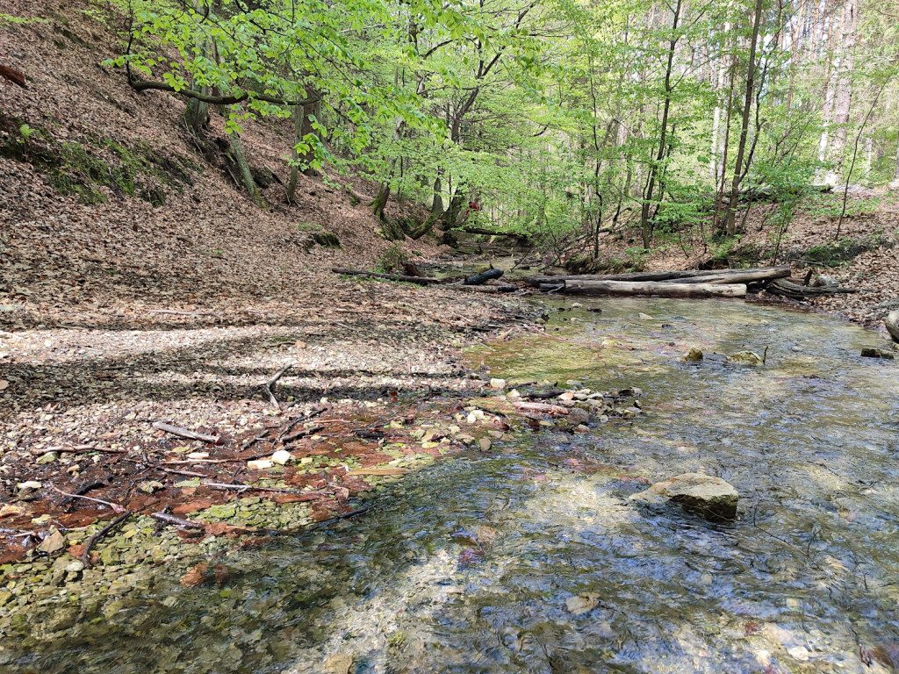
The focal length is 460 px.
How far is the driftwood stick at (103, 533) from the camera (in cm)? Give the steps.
Endpoints: (128, 510), (83, 562)
Real size ≈ 37.2 cm
Size in the image = √((128 - 83)² + (562 - 510)²) = 69 px
Depth = focal length · real size / size in the image = 460 · 37.2 / 69 = 248.0 cm
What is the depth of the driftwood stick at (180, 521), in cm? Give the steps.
Endpoints: (150, 514), (202, 528)
Real size ≈ 31.1 cm
Size in the image = √((202 - 150)² + (528 - 514)²) = 54 px
Depth = focal length · real size / size in the image = 460 · 31.1 / 54 = 264.9 cm
